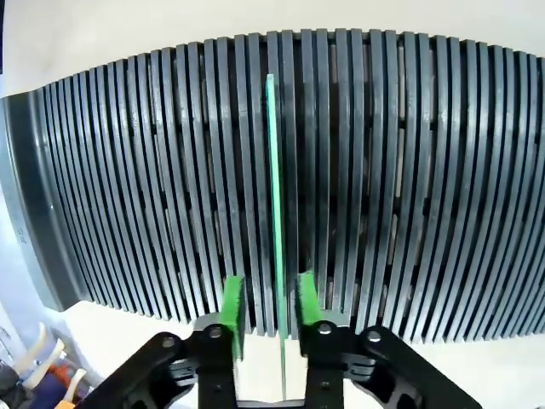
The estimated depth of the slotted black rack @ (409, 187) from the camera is 14 centimetres.
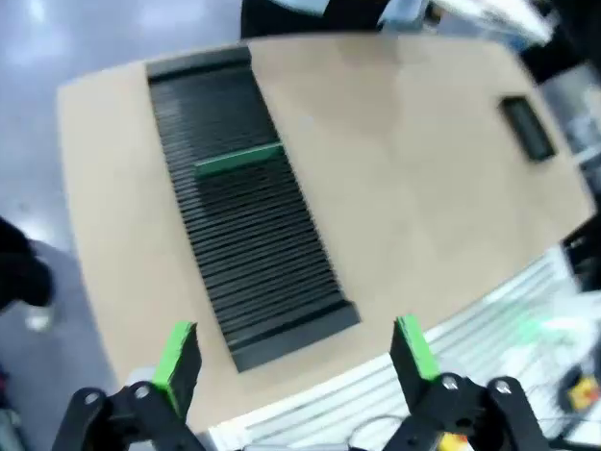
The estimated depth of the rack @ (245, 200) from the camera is 47 centimetres.
